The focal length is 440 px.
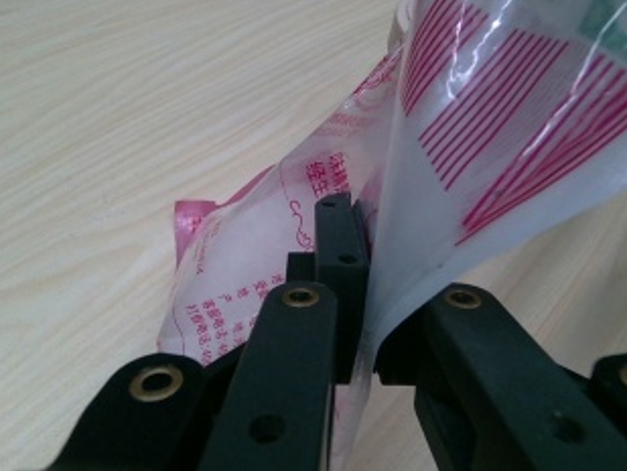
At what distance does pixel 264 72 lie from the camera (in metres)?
0.303

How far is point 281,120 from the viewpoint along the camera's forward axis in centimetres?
27.3

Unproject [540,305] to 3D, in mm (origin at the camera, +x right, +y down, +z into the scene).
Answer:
(109, 33, 206)

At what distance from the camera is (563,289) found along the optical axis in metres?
0.212

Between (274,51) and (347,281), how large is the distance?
0.275 meters

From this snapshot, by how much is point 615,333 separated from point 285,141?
198 mm

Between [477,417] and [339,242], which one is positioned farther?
[339,242]

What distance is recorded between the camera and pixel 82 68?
0.962 ft

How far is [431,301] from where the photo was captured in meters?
0.076

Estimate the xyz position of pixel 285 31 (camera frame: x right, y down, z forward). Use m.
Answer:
(-0.022, -0.156, 0.336)

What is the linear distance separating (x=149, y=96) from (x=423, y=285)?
0.256 meters

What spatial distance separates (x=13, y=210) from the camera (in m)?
0.222

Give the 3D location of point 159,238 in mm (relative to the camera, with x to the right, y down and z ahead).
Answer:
(-75, 1, 217)

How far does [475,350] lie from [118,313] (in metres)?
0.169

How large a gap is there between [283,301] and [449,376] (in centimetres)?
2.9

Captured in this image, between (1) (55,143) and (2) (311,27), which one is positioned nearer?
(1) (55,143)

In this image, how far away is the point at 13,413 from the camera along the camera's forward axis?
0.167 metres

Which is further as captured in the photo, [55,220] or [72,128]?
[72,128]

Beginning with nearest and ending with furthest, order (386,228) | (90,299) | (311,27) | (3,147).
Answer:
(386,228), (90,299), (3,147), (311,27)

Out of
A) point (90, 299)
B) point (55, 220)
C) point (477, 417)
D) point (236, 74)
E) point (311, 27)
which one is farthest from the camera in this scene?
point (311, 27)

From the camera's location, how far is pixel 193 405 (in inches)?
2.18

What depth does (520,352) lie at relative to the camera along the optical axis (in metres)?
0.061

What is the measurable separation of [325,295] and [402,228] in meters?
0.019
